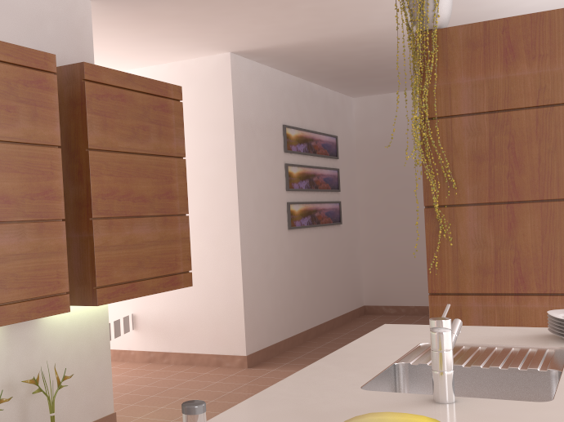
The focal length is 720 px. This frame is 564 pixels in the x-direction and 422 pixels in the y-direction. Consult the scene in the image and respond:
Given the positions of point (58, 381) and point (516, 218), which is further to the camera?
point (58, 381)

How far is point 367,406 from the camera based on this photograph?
1496mm

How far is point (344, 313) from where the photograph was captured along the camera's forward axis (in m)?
7.82

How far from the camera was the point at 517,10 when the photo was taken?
5052 mm

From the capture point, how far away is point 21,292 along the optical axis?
3036mm

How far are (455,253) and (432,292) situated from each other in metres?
0.21

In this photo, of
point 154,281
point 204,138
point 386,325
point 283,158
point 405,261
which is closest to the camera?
point 386,325

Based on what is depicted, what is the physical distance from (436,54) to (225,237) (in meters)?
2.85

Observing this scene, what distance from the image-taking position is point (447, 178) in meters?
3.33

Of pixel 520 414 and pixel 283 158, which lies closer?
pixel 520 414

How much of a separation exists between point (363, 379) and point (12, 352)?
90.7 inches

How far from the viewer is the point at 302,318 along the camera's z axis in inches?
266

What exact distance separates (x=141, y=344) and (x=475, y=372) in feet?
15.2

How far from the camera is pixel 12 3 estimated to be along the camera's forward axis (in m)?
3.58

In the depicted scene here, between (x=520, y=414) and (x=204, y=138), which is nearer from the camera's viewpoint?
(x=520, y=414)

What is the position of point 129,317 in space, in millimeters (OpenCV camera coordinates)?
(-1313, 916, 6154)

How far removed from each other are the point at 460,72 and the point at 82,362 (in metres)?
2.46

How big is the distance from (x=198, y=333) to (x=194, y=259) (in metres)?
0.61

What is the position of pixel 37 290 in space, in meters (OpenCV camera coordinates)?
(-1.08, 0.35, 3.12)

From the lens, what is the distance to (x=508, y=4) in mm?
4890

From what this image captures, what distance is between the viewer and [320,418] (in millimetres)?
1419

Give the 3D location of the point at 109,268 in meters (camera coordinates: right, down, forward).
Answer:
(-0.87, 0.29, 3.60)

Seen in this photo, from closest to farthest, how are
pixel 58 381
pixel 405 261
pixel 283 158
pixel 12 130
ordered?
pixel 12 130 < pixel 58 381 < pixel 283 158 < pixel 405 261
